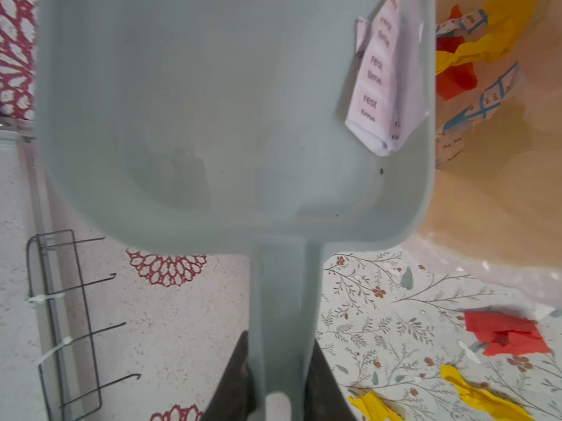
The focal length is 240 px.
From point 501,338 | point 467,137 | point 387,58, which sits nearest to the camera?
point 387,58

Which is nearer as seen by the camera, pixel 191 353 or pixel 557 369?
pixel 557 369

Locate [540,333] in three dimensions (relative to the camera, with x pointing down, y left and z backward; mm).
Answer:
(126, -286, -268)

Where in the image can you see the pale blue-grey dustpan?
(214,127)

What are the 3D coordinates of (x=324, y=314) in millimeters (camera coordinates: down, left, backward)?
(186, -81, -456)

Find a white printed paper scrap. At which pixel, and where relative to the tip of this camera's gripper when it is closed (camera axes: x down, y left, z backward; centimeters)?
(383, 83), offset (-10.4, -4.8, -1.2)

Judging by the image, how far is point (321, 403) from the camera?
0.064 m

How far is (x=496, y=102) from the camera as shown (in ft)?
0.742

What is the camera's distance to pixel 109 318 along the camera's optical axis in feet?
1.263

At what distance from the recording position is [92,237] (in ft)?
1.322

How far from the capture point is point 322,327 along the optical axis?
46.3 cm

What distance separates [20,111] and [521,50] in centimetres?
68.0

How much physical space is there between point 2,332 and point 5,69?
354mm

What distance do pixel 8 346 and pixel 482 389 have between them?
0.618m

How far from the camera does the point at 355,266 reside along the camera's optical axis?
0.405m

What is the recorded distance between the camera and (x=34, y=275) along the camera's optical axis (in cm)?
33.7

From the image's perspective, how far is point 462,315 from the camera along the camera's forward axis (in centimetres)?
31.3

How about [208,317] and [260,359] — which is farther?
[208,317]

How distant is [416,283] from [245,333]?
33.5cm
